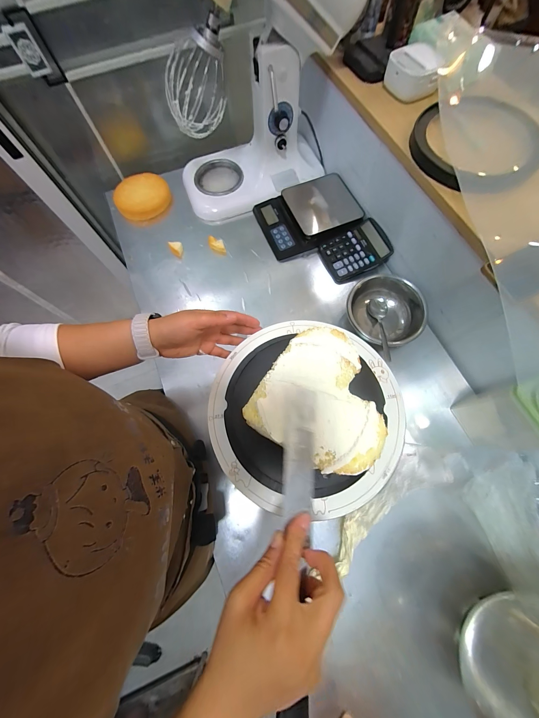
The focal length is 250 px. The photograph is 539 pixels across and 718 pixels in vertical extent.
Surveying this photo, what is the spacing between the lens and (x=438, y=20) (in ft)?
1.69

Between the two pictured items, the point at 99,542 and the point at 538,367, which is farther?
the point at 538,367

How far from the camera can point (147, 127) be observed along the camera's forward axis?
3.835ft

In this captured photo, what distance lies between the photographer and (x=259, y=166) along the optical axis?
659mm

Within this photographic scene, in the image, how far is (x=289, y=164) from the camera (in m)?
0.67

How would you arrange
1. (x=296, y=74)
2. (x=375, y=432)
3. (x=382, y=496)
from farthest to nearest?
(x=296, y=74)
(x=382, y=496)
(x=375, y=432)

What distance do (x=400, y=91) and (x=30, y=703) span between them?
0.89 meters

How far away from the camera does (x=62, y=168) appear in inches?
29.81

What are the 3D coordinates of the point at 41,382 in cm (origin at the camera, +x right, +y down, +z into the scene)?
(-19.0, 1.9, 21.2)

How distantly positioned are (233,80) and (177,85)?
0.913 feet

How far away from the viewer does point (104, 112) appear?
1099 mm

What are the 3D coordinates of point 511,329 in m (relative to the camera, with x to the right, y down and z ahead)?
(0.356, -0.043, 0.375)

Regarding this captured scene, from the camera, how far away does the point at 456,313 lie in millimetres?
512

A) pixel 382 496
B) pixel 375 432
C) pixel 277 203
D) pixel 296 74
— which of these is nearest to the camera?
pixel 375 432

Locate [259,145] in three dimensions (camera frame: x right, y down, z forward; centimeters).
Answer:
(-2.7, -56.3, 67.1)

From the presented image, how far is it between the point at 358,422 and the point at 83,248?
1.30 metres

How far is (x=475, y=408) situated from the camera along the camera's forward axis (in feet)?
1.62

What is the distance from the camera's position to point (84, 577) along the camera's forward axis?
0.525ft

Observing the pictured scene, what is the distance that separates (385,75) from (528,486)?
82.1 centimetres

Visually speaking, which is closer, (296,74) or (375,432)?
(375,432)

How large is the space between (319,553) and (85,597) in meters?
0.18

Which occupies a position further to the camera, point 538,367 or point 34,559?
point 538,367

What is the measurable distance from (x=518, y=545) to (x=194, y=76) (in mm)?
1025
